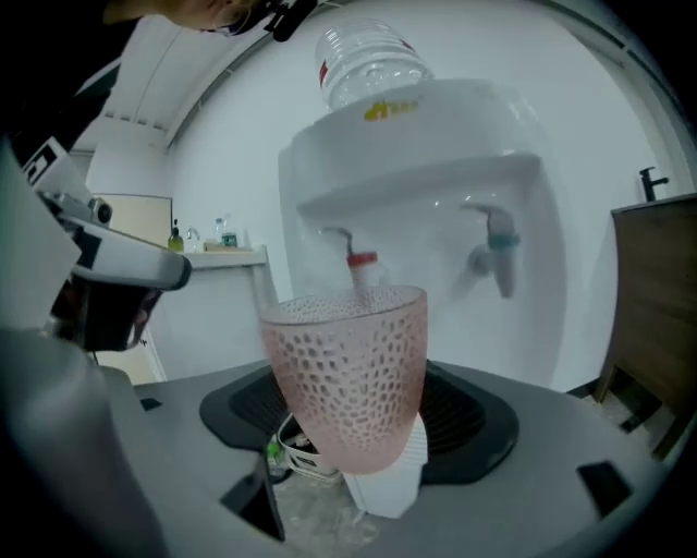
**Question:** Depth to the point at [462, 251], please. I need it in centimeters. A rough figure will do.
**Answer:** 13 centimeters.

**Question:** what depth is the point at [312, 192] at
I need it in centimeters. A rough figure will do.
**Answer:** 15 centimeters.

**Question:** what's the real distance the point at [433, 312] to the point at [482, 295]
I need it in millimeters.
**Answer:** 49 millimeters.

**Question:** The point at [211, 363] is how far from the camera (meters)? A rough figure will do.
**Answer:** 0.42 meters.

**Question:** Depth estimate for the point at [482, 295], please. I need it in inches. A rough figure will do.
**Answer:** 5 inches.

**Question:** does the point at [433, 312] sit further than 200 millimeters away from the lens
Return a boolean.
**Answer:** False

